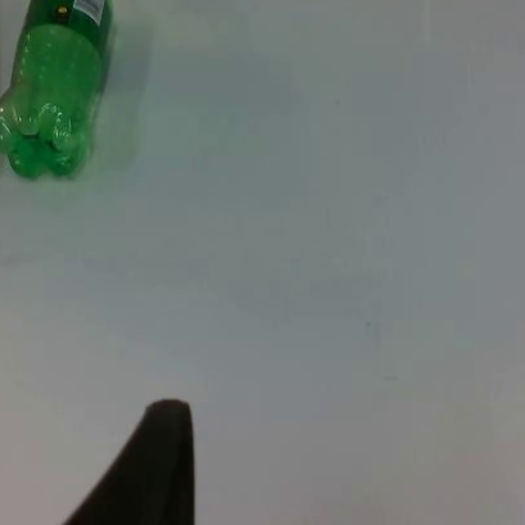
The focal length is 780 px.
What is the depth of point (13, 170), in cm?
53.0
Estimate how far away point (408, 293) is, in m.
0.461
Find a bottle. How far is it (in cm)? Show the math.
Pixel: (44, 114)
Opposite edges: (17, 49), (105, 69)
Size in the image = √((105 − 17)² + (69 − 49)²) = 90 px
Physical size ≈ 6.1 cm
Depth = focal length × physical size ÷ size in the image = 780 × 6.1 ÷ 90 = 52.9 cm
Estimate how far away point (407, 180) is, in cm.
51.9
